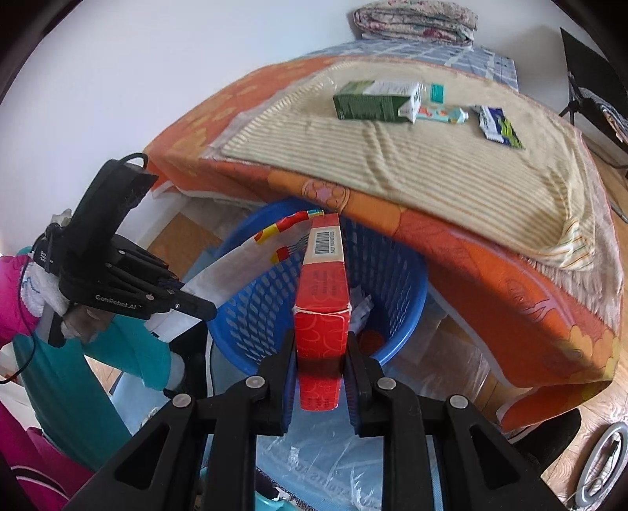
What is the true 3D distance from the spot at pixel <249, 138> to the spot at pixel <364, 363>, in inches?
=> Approximately 14.2 in.
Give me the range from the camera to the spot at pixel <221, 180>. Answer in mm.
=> The depth is 395 mm.
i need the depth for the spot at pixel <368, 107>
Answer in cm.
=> The spot at pixel <368, 107> sits about 25.0 cm away.
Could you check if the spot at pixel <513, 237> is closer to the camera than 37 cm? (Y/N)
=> Y.
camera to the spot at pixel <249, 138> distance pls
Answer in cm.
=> 32.2 cm or so.
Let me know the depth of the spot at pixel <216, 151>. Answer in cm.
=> Its depth is about 34.2 cm.
